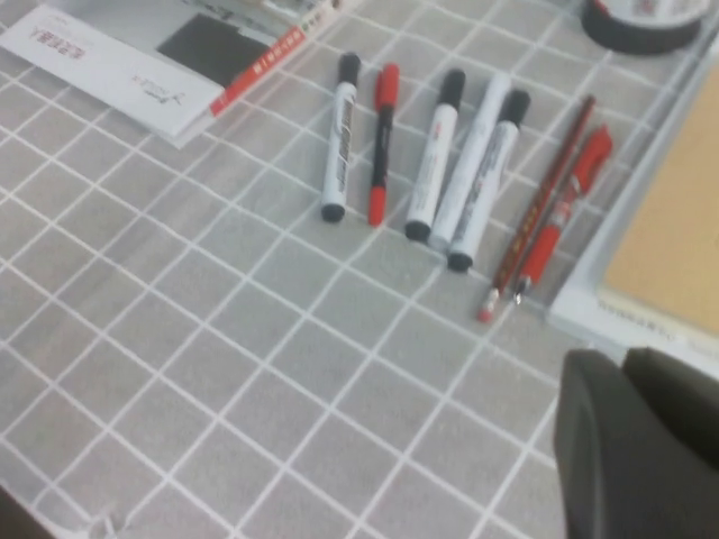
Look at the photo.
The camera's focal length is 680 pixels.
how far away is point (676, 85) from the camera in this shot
46.0 centimetres or so.
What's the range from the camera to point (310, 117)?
Looks like 48.5 centimetres.
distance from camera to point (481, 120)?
Close to 45.3 centimetres.
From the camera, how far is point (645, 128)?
Depth: 44.4 centimetres.
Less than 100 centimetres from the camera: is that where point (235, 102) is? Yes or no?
Yes.
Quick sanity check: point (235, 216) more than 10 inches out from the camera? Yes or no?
Yes.
